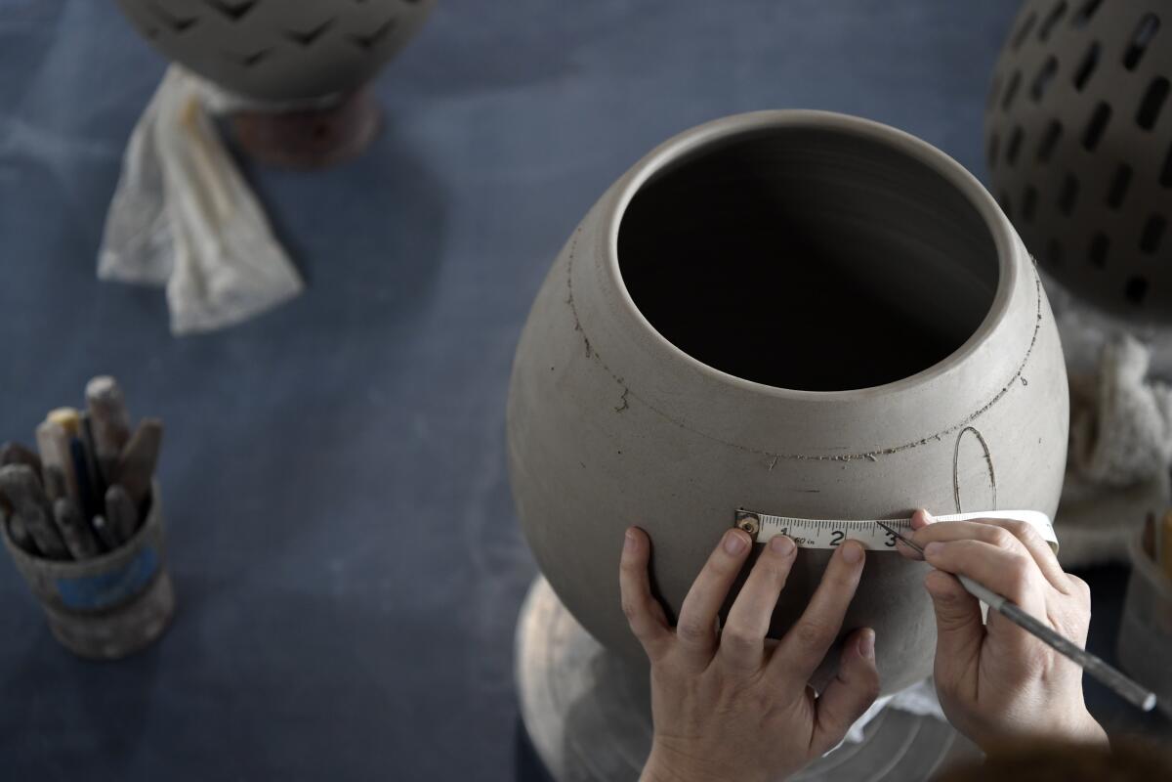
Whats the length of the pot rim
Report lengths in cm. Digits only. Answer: 20.5
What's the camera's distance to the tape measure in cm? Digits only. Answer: 90.6
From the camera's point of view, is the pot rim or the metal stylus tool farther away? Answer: pot rim
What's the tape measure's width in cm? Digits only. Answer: 1.4
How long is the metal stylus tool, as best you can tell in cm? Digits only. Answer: 14.2
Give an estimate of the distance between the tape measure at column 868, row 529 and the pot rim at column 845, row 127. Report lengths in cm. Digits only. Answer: 22.7
